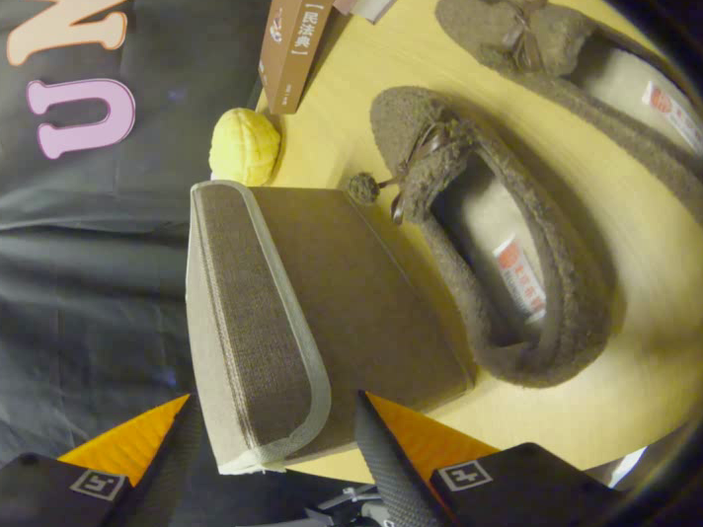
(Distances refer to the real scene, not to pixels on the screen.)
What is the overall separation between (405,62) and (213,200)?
0.244 m

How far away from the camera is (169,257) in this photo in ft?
3.527

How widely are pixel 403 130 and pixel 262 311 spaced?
152 mm

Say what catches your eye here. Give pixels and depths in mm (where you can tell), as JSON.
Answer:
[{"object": "yellow ball", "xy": [244, 145], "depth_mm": 488}, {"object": "brown book", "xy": [292, 39], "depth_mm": 325}, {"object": "yellow table", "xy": [626, 401]}, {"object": "storage box", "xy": [290, 322], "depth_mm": 180}]

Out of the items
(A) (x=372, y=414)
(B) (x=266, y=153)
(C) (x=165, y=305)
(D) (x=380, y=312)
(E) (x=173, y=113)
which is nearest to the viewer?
(A) (x=372, y=414)

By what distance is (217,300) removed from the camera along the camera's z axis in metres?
0.175

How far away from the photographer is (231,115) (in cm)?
50.4

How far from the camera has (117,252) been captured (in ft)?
3.151

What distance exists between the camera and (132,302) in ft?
3.142

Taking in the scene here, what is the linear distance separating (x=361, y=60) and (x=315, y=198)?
21.1 centimetres

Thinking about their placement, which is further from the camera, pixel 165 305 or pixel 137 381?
pixel 165 305

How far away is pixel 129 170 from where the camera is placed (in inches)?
31.95

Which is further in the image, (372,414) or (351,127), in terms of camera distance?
(351,127)

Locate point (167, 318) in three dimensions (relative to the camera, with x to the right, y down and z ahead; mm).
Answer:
(-651, 227, 1009)

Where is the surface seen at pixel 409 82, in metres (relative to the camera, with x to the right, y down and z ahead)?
(0.067, -0.197, 0.264)

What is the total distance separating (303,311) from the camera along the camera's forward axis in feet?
0.681

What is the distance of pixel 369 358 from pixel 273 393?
0.075m

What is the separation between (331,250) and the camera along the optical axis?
266 mm
